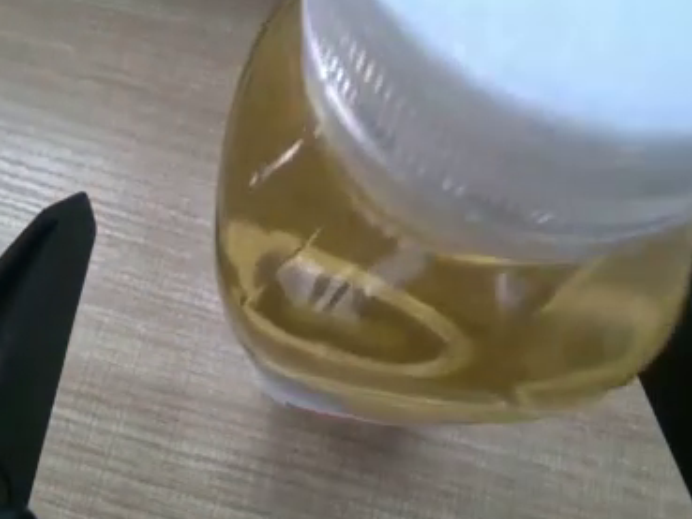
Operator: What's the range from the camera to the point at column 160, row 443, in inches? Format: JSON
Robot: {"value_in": 8}
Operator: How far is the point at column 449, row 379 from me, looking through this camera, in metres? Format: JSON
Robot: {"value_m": 0.07}
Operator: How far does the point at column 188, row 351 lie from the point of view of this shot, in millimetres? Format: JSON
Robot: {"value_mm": 205}
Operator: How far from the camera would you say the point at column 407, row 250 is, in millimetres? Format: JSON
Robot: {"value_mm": 63}
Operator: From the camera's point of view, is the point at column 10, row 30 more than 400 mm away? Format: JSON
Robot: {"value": false}
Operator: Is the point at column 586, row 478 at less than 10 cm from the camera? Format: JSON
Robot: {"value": false}
